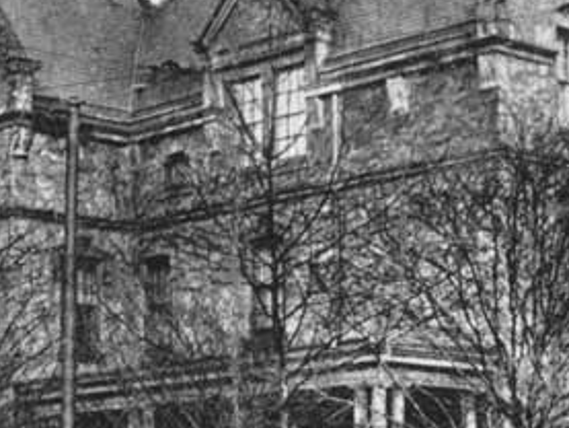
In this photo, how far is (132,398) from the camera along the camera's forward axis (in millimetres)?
29447

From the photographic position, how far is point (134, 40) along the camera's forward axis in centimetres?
4209

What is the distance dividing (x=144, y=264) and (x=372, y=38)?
7.18 metres

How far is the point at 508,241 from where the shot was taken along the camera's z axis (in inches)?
972

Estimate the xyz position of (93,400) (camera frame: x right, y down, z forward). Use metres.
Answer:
(-3.42, 3.33, 34.82)

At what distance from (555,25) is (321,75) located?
4.30 m

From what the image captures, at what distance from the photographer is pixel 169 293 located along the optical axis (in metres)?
37.5

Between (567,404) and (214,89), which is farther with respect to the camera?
(214,89)

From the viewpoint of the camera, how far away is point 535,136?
90.5 feet

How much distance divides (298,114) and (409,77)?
2.50 metres

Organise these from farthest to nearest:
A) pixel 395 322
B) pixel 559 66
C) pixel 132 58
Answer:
1. pixel 132 58
2. pixel 559 66
3. pixel 395 322

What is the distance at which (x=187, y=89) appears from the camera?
3900 centimetres

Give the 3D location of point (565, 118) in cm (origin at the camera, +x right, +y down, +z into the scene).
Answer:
(495, -168, 3419)

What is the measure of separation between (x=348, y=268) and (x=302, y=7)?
29.1 ft

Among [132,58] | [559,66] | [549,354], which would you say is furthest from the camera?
[132,58]

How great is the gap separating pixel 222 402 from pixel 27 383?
8676 mm

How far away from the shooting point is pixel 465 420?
29.5m

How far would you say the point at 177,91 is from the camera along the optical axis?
3931 centimetres

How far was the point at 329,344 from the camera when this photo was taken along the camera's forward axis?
25.2 m

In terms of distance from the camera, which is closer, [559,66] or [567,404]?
[567,404]

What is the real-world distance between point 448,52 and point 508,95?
1357 millimetres

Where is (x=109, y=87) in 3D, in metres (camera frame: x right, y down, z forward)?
(-3.65, -2.64, 40.49)

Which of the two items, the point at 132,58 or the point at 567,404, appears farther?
the point at 132,58
